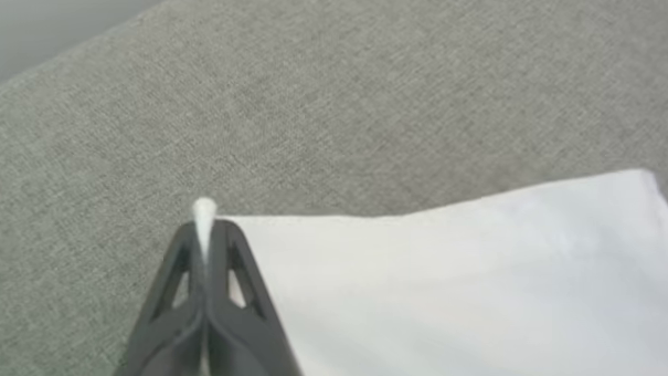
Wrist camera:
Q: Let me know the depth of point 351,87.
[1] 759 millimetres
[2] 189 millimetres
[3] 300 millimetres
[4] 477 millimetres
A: [2] 189 millimetres
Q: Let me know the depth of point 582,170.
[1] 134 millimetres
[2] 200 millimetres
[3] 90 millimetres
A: [2] 200 millimetres
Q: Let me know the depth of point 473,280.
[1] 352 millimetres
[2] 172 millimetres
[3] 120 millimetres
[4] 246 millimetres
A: [2] 172 millimetres
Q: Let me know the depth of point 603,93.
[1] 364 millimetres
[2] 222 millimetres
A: [2] 222 millimetres
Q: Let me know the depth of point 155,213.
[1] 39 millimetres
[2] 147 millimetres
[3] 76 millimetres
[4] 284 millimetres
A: [2] 147 millimetres
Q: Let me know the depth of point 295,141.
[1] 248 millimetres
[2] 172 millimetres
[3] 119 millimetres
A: [2] 172 millimetres
